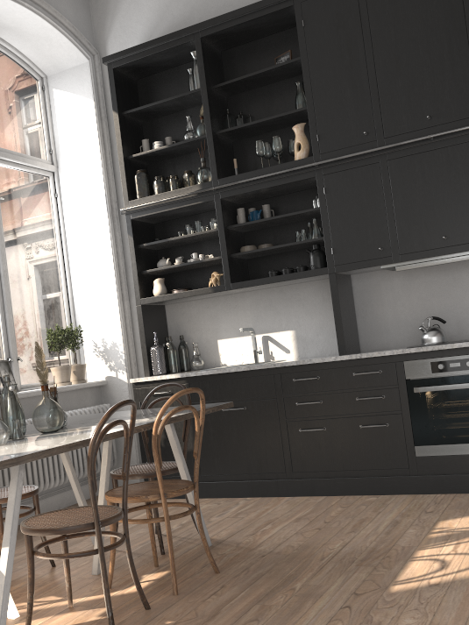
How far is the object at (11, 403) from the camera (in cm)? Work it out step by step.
Edges: (0, 375), (21, 439)
Actual size ≈ 31.8 cm
Apparent size = √((21 − 0)² + (439 − 375)²) = 67 px
Focal length ≈ 780 px
Depth = focal length × actual size ÷ apparent size = 780 × 31.8 ÷ 67 = 370.2 cm
